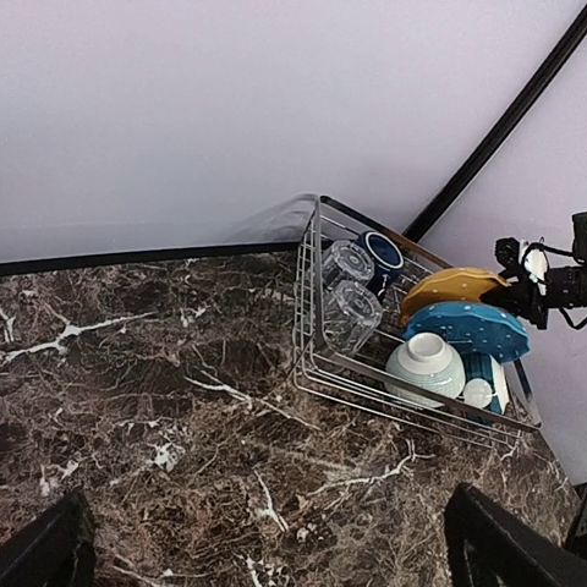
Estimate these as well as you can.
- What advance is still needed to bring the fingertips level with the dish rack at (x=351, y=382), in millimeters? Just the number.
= 371
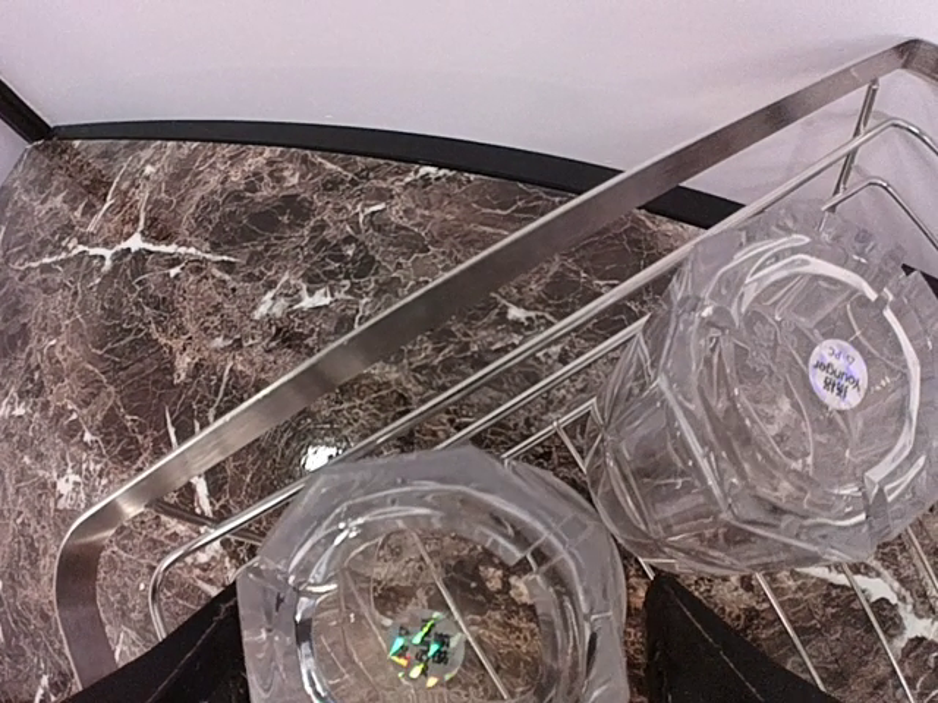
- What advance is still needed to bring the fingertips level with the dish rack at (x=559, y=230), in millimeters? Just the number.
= 34
